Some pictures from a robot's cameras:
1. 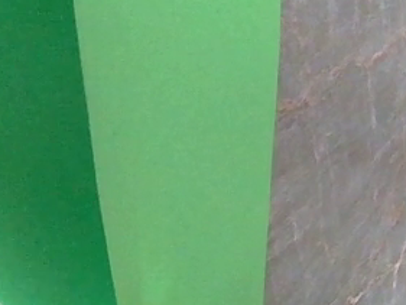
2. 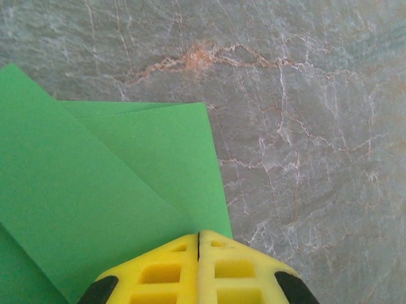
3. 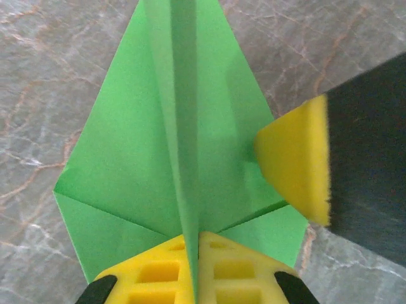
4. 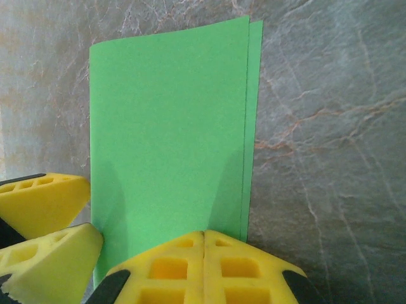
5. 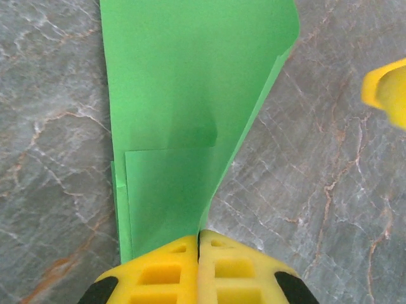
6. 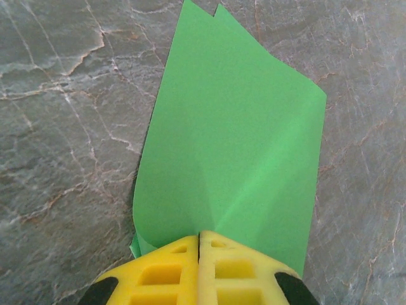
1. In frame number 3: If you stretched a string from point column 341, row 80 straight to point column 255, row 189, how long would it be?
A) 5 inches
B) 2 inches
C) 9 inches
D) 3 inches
D)
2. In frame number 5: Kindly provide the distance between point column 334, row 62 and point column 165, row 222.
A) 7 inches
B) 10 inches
A)
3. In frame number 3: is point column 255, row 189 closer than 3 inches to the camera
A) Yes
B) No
B)
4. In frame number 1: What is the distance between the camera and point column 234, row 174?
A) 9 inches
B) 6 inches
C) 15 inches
B)
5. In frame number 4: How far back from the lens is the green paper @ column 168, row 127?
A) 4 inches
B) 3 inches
A)
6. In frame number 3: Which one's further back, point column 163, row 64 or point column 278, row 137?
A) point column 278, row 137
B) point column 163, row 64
B)
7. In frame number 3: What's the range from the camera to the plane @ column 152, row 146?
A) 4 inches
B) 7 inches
A)
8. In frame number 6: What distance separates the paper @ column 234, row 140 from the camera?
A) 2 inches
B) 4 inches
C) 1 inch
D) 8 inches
B)
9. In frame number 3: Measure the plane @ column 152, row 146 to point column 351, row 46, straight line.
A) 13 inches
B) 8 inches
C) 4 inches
C)
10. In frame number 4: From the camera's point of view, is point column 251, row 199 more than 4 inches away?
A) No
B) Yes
A)
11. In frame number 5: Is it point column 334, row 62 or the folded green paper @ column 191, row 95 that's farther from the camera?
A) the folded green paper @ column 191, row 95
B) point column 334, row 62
B)
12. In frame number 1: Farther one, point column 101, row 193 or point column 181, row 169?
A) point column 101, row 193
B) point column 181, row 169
B)
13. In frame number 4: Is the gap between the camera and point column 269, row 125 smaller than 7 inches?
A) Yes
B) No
A)
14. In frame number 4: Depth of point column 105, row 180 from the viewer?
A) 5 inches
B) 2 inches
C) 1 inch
A)
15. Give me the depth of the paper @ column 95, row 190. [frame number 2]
3 inches.
